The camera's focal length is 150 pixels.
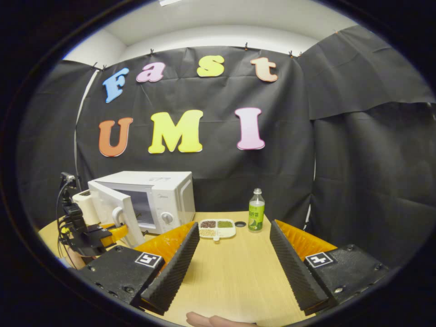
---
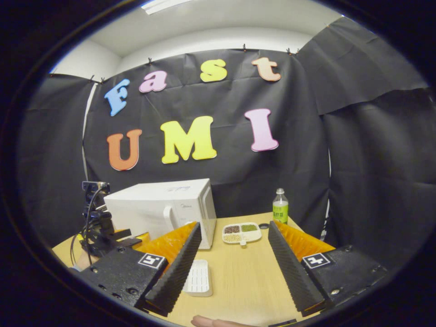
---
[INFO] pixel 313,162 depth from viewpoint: 0.694 meters
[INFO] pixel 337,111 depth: 0.520 meters
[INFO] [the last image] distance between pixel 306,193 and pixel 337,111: 0.574 meters
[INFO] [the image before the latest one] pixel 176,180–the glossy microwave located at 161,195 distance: 0.114 meters
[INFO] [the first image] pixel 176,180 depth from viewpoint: 0.541 meters
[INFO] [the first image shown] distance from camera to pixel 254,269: 0.301 meters
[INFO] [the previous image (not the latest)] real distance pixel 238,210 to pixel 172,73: 1.100 meters
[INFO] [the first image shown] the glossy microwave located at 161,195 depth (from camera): 0.437 meters
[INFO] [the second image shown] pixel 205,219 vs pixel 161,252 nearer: pixel 161,252
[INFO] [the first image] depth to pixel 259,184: 0.781 meters
